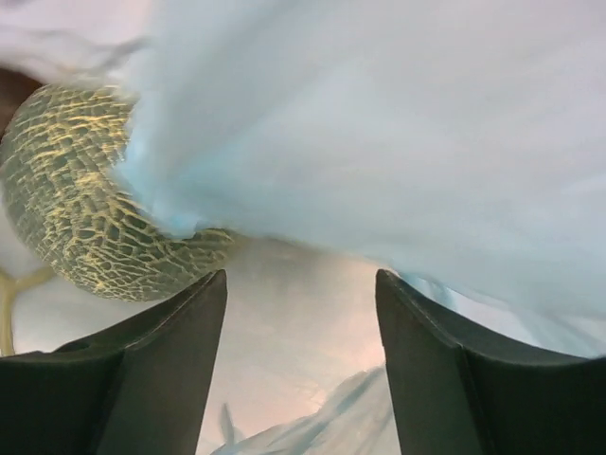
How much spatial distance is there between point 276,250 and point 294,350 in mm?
71

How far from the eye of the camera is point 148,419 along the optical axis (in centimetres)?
7.7

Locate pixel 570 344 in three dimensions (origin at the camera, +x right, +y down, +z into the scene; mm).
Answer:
(210, 89, 290)

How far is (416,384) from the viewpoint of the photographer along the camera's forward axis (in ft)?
0.32

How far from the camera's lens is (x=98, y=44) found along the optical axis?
0.26 meters

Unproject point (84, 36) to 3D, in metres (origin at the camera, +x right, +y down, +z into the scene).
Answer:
(-0.156, -0.139, 0.262)

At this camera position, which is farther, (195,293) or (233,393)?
(233,393)

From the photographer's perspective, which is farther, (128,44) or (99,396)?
(128,44)

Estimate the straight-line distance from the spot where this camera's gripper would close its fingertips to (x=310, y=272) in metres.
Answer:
0.12

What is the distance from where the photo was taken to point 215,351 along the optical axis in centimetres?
13.4

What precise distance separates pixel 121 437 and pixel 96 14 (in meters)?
0.30

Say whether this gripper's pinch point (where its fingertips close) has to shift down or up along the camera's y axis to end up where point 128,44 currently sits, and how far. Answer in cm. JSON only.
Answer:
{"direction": "up", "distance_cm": 15.0}

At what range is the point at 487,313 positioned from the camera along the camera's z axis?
0.950 ft

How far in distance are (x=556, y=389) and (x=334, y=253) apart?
230 mm

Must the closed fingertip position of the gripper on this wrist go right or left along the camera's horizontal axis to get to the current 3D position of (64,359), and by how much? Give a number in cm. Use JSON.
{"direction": "left", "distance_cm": 3.7}

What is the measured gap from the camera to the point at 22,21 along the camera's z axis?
0.837 ft

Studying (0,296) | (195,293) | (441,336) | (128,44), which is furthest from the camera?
(128,44)

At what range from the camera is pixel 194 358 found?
0.356 ft

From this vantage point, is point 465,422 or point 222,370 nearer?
point 465,422

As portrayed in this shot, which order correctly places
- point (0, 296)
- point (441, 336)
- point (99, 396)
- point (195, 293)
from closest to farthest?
point (99, 396) → point (441, 336) → point (195, 293) → point (0, 296)

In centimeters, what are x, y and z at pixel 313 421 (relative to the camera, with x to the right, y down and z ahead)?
(0.7, 13.0, 25.3)

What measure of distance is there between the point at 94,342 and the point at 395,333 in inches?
3.32

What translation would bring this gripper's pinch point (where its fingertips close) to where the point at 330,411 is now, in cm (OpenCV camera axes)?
(2.1, 10.6, 10.8)

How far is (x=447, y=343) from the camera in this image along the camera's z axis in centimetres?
7.8

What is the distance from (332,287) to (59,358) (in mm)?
222

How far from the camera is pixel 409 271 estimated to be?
0.902ft

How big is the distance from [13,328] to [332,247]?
21.0 cm
